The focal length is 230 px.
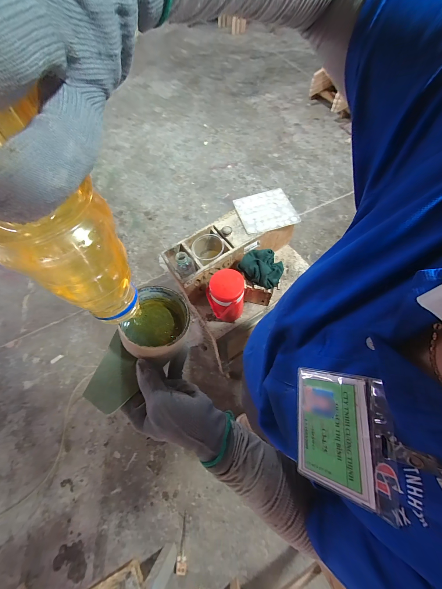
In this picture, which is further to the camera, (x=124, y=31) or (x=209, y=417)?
(x=209, y=417)

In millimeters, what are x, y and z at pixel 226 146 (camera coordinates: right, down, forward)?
(54, -1495, 2277)

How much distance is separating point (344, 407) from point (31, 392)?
1709 millimetres

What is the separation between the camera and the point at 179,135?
2355 mm

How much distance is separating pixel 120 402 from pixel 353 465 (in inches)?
9.12

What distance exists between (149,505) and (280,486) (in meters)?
1.195

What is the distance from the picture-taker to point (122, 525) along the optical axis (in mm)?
1052

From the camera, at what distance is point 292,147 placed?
7.497 ft

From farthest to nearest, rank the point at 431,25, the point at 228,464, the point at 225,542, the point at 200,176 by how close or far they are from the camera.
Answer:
the point at 200,176
the point at 225,542
the point at 228,464
the point at 431,25

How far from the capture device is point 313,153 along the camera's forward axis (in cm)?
223.9

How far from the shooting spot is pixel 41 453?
1.198 meters

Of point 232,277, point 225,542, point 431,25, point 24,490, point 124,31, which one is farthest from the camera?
point 24,490

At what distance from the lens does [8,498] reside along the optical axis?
1.119 m

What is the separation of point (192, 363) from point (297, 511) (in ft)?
3.708

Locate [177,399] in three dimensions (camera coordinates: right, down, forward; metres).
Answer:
(-0.047, 0.113, 0.242)

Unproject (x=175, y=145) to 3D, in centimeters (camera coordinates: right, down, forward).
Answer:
(-45.7, -151.7, 229.3)

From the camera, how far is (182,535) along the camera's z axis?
40.10 inches

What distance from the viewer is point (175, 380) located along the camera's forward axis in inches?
11.37

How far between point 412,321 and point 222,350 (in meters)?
0.807

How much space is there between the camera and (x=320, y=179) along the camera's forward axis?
2.031 metres

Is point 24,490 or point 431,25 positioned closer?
point 431,25

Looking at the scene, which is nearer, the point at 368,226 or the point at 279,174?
the point at 368,226

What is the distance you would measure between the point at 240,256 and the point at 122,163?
212.3 cm
